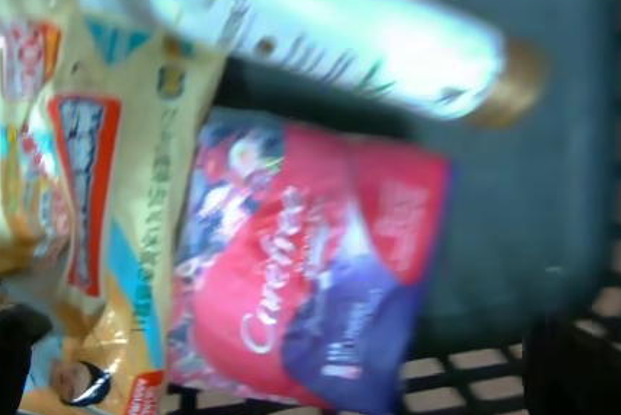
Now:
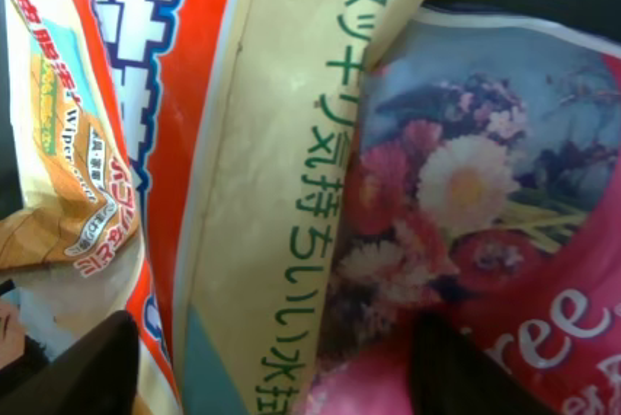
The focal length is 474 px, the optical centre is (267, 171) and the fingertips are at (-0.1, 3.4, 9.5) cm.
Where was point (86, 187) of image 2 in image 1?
[35, 227]
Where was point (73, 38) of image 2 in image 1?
[49, 140]
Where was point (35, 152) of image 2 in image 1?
[0, 214]
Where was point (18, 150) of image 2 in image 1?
out of view
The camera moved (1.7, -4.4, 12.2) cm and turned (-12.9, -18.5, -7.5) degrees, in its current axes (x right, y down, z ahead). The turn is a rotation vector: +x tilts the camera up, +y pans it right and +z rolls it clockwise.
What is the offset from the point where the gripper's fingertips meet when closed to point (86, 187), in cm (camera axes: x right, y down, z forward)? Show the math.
Match in image 1: (35, 227)
Lens distortion: small
Corrected for the turn = (35, 227) rotated by (12.9, 18.5, 7.5) degrees = (205, 100)
Parallax in x = 205 - 86 = 119 px
Pixels from centre = 205 - 267 = -62 px
Depth = (focal length × move right - pixels from centre × move ahead) / parallax = (474 × 1.7 - (-62) × 12.2) / 119 = (805.8 - (-756.4)) / 119 = 1562.2 / 119 = 13.1 cm
Right of the camera = (x - centre x) × depth / focal length = (86 - 267) × 13.1 / 474 = -5.0 cm
Down from the camera = (y - centre y) × depth / focal length = (187 - 171) × 13.1 / 474 = 0.4 cm
Offset = (right, down, depth) - fingertips = (-5.0, 0.4, 13.1) - (-0.1, 3.4, 9.5) = (-4.9, -3.0, 3.6) cm
Between the fingers? no
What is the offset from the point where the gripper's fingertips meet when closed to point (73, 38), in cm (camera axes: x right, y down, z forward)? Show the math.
Match in image 1: (49, 140)
Lens distortion: small
Corrected for the turn = (49, 140) rotated by (12.9, 18.5, 7.5) degrees = (222, 19)
Parallax in x = 222 - 73 = 149 px
Pixels from centre = 222 - 267 = -45 px
Depth = (focal length × move right - pixels from centre × move ahead) / parallax = (474 × 1.7 - (-45) × 12.2) / 149 = (805.8 - (-549)) / 149 = 1354.8 / 149 = 9.1 cm
Right of the camera = (x - centre x) × depth / focal length = (73 - 267) × 9.1 / 474 = -3.7 cm
Down from the camera = (y - centre y) × depth / focal length = (38 - 171) × 9.1 / 474 = -2.6 cm
Offset = (right, down, depth) - fingertips = (-3.7, -2.6, 9.1) - (-0.1, 3.4, 9.5) = (-3.6, -6.0, -0.4) cm
Between the fingers? no
